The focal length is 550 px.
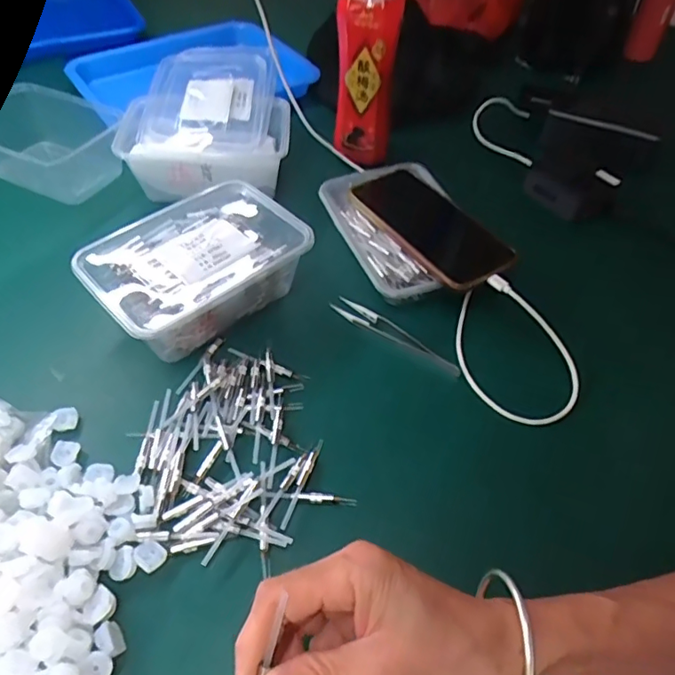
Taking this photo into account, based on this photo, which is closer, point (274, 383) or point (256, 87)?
point (274, 383)

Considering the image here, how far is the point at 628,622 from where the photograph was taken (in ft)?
0.861

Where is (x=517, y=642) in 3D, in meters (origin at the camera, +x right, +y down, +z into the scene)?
(0.079, 0.134, 0.240)

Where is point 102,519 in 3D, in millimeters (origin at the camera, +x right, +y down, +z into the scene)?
(-150, 116, 349)

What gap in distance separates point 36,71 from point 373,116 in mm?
572

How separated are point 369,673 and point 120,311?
0.293m

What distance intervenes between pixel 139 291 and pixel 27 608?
221mm

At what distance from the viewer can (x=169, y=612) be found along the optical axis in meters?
0.327

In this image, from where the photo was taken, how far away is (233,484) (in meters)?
0.370

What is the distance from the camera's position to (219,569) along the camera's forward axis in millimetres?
342

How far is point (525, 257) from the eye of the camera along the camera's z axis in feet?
2.058

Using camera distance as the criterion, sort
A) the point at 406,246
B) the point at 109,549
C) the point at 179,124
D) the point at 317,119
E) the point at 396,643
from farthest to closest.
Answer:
1. the point at 317,119
2. the point at 179,124
3. the point at 406,246
4. the point at 109,549
5. the point at 396,643

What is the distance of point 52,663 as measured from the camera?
291 millimetres

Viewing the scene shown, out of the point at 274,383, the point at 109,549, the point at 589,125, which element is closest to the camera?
the point at 109,549

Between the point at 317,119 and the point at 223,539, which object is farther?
the point at 317,119

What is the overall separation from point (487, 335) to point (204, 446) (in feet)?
0.835

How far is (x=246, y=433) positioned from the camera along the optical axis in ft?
1.332

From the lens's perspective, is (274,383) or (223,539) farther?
(274,383)

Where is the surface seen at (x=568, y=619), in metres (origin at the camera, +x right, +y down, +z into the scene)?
(0.108, 0.132, 0.256)

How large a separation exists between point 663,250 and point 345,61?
1.259ft

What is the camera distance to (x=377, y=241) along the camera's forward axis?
50.9cm

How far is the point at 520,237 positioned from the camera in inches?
24.62

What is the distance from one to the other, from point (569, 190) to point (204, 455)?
0.460 meters
